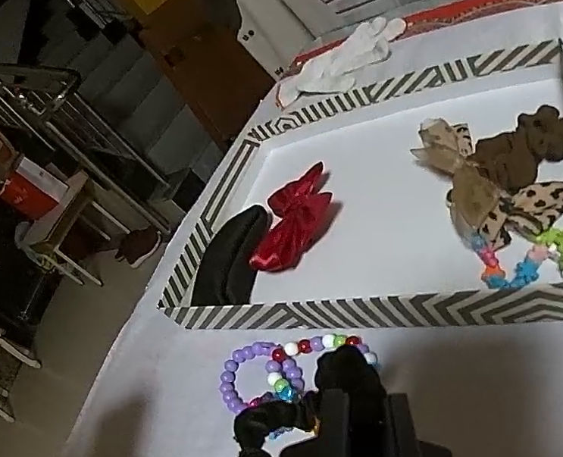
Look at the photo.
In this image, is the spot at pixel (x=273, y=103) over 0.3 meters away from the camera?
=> Yes.
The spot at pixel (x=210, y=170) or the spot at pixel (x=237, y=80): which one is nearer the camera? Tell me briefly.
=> The spot at pixel (x=237, y=80) is nearer the lens.
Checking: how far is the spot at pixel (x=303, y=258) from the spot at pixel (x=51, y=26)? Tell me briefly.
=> It's about 4.33 meters.
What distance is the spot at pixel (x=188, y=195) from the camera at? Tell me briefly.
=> 2.44 meters or so.
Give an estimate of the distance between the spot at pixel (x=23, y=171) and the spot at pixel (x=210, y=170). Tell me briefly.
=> roughly 1.20 meters
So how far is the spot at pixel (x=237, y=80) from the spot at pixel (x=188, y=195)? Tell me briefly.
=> It's about 1.29 meters.
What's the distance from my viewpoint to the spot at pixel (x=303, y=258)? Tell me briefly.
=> Approximately 0.36 meters.
